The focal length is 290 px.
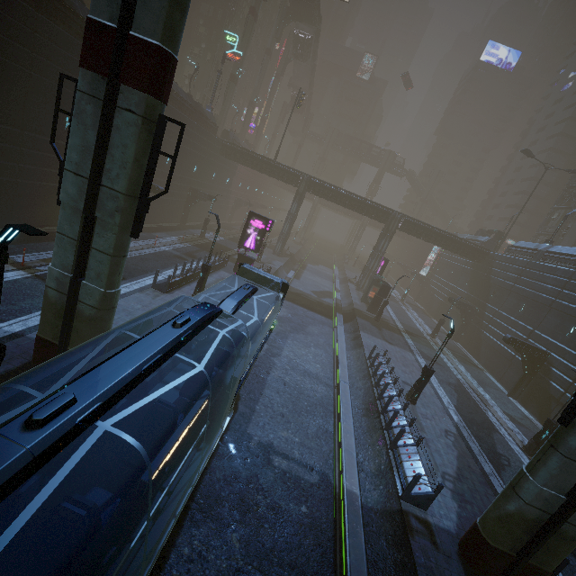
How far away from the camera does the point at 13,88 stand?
15492 millimetres

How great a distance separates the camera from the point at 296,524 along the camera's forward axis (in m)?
9.31

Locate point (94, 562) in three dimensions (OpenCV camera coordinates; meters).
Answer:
(-2.80, 3.99, 4.18)

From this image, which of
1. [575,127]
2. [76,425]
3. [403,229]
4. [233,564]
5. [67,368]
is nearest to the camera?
[76,425]

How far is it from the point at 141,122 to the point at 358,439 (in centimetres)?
1508

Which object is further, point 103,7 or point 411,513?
point 411,513

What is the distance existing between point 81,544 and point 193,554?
6066 mm

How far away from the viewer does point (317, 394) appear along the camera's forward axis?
53.6 ft

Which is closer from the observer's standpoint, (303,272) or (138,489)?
(138,489)

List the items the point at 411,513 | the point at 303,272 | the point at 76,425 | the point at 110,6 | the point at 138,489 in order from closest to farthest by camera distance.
the point at 76,425
the point at 138,489
the point at 110,6
the point at 411,513
the point at 303,272

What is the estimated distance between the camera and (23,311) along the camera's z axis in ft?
38.8

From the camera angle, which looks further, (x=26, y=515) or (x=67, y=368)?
(x=67, y=368)

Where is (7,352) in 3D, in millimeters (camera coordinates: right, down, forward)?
(-9491, 2179, 9750)

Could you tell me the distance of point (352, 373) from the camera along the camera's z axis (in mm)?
19906

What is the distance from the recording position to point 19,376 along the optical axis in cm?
910

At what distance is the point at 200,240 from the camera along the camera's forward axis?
33875 millimetres

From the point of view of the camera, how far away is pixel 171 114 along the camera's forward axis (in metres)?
27.9

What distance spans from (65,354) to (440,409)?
1972 centimetres

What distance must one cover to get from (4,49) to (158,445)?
21060 millimetres

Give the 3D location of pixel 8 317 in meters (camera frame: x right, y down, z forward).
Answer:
(-10.89, 1.14, 11.23)

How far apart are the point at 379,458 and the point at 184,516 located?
27.0ft

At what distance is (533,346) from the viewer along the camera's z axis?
2366 cm

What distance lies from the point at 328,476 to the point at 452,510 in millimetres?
4729
